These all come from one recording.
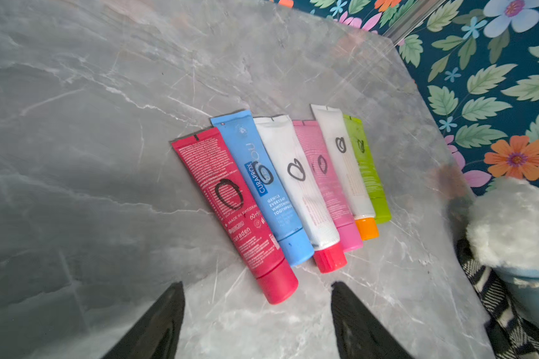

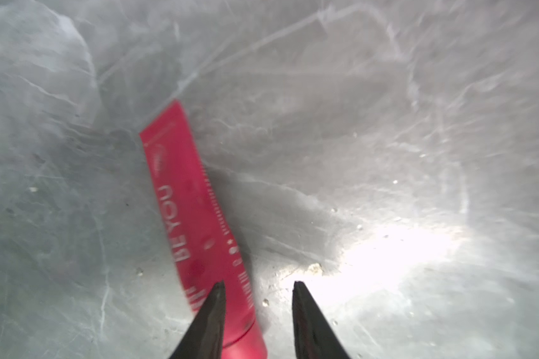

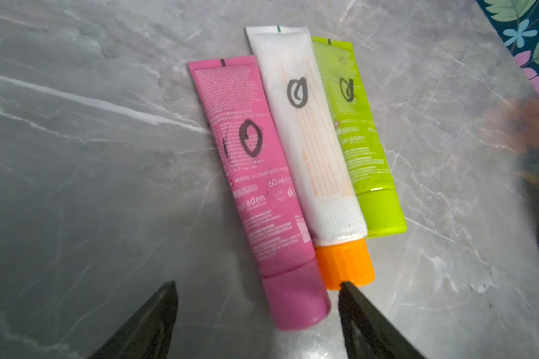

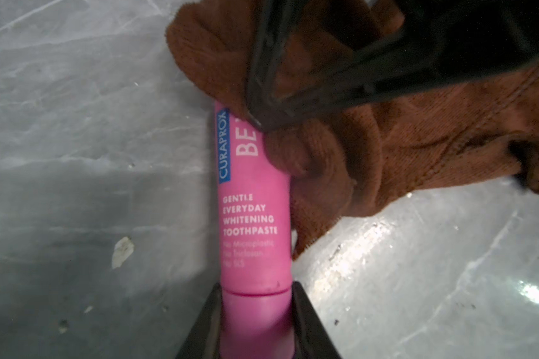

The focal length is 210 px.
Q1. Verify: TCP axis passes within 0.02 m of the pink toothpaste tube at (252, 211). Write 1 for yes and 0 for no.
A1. 0

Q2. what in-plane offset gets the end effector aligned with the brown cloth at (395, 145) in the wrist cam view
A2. You'd go 0.067 m right and 0.050 m up.

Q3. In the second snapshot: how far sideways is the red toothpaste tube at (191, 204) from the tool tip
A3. Looks like 0.041 m left.

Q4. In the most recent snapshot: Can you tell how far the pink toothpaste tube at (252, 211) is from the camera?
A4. It's roughly 0.085 m from the lens.

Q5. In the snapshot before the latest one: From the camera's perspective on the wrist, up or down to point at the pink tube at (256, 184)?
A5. Up, as the camera sees it.

